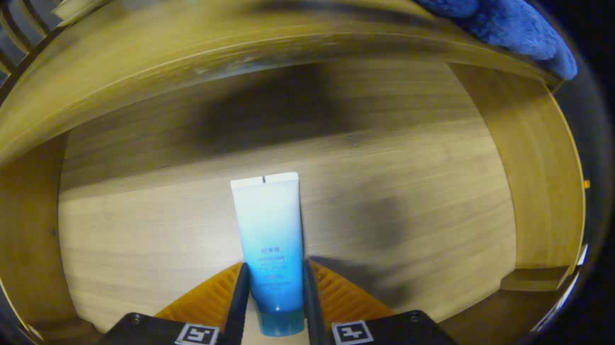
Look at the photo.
The real-world distance between pixel 209,149 and pixel 360,156 is approximately 5.1 in.
Pixel 359,204 sits 7.0 in from the camera.
In this image, the depth of pixel 412,111 is roughly 8.3 in.
The real-world distance between pixel 359,204 and pixel 258,123 is approximately 4.6 in.
Taking depth into account, pixel 412,111 and pixel 147,106 are 11.0 in apart.
From the lens, pixel 147,106 is about 7.9 in away.
The picture puts pixel 258,123 at a depth of 7.8 in.
